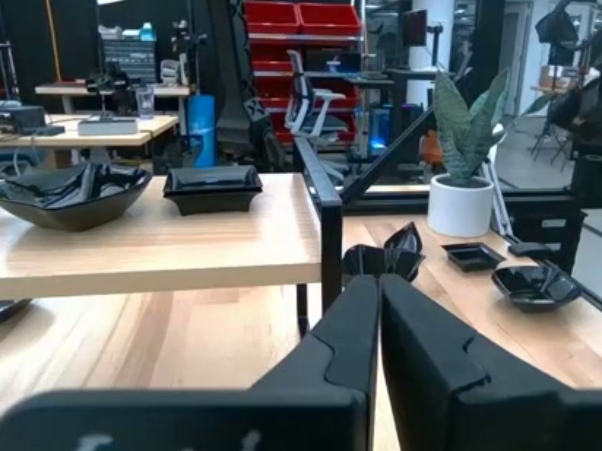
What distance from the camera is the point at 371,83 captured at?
4.01 m

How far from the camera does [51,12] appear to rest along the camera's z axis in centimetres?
437.4

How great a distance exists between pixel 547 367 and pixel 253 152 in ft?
1.57

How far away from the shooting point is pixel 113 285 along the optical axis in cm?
23.9

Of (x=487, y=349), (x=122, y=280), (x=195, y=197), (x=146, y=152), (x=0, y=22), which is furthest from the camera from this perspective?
(x=0, y=22)

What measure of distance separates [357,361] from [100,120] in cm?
226.8

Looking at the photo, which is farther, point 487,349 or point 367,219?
point 367,219

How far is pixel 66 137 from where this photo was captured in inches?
73.79

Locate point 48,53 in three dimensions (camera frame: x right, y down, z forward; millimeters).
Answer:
(-2278, -1570, 4431)

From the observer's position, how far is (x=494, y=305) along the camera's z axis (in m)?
0.50

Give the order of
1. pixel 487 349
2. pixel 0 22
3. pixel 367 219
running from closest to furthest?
pixel 487 349 → pixel 367 219 → pixel 0 22

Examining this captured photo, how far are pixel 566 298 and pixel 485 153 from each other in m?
0.27

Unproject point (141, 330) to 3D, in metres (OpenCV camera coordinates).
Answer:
(-0.153, 0.101, 0.470)

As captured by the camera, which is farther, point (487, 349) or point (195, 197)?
point (195, 197)

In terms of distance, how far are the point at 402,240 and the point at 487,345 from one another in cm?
57.6

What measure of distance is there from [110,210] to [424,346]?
25.7 centimetres

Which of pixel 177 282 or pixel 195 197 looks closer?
pixel 177 282

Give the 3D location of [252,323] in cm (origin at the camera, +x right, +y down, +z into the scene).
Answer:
(-4.8, 9.8, 48.1)

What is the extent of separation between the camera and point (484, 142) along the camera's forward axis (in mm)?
653

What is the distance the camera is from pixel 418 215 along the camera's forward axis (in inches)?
30.69

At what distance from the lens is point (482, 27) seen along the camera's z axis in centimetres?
71.2

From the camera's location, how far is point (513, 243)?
66.1 centimetres

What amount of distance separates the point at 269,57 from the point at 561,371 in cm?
445.2
